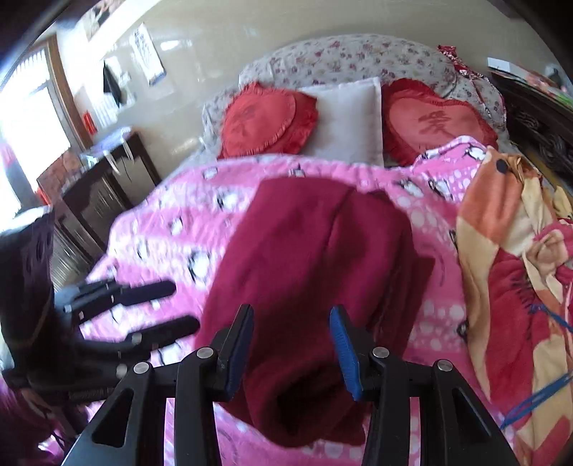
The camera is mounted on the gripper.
Tell me if the spot at (391, 258) is beyond 0.4 m from the camera. True or false?
False
What depth would a depth sensor at the camera report for the spot at (423, 315)? A rough figure will do.
0.19 m
What's the distance to the spot at (370, 220) from the camera position? A rough figure will do.
0.18 m
Identify the one closer to the camera: the spot at (322, 117) or the spot at (465, 352).
The spot at (465, 352)
How far does the spot at (279, 169) lie from the point of view of this shot? A rough figure will do.
0.38 m
Judge whether the spot at (334, 265) lies more than 0.27 m away from the camera. True or false?
False
